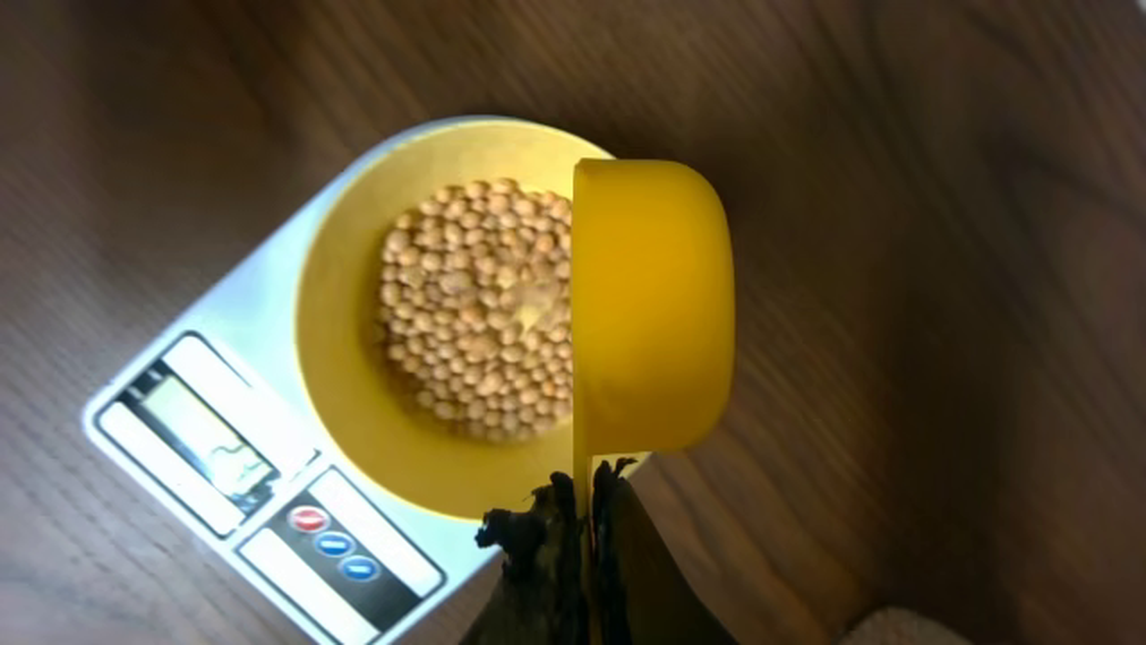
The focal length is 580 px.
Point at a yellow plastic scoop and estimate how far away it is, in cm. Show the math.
Position in the image: (654, 325)
Edges: (652, 162), (652, 450)
Apparent size = 450 - 162 = 288 px
Real size ≈ 5.4 cm
Depth = focal length × real size / apparent size = 580 × 5.4 / 288 = 10.9 cm
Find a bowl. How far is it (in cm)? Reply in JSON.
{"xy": [455, 475], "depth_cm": 19.1}
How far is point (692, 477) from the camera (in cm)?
27.5
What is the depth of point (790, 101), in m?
0.27
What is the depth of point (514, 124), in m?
0.16
